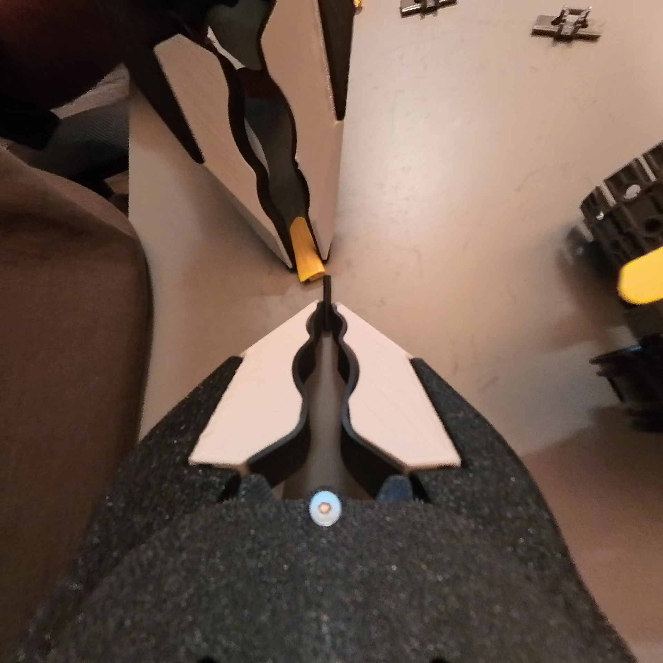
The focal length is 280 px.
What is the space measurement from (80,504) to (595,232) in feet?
0.889

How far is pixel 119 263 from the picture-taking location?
154mm

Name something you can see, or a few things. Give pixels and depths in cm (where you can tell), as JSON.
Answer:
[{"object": "brown cushion", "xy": [64, 287], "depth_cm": 13.5}, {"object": "thin black pin", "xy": [327, 299]}, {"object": "yellow peg", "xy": [306, 256], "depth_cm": 15.8}]

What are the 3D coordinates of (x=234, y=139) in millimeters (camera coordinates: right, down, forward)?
(-43, -86, 125)

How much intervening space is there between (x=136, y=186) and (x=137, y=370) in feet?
0.454

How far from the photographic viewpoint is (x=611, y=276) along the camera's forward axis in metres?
0.137

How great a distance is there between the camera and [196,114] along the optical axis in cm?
12.0

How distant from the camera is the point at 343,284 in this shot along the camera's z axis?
159 millimetres

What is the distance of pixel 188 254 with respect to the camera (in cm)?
18.0

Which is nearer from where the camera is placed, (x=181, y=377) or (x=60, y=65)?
(x=181, y=377)

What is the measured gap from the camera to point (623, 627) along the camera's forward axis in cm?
10.7

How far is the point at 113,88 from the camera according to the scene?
1.347 metres

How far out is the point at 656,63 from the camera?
0.159m

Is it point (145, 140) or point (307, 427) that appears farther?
point (145, 140)

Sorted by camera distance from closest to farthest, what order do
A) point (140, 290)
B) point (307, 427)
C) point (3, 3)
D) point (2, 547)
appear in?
point (307, 427) → point (2, 547) → point (140, 290) → point (3, 3)

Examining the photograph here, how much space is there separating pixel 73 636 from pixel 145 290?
0.523ft

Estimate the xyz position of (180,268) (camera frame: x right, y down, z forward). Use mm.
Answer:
(-97, -40, 179)

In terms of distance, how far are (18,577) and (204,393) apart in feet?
0.391
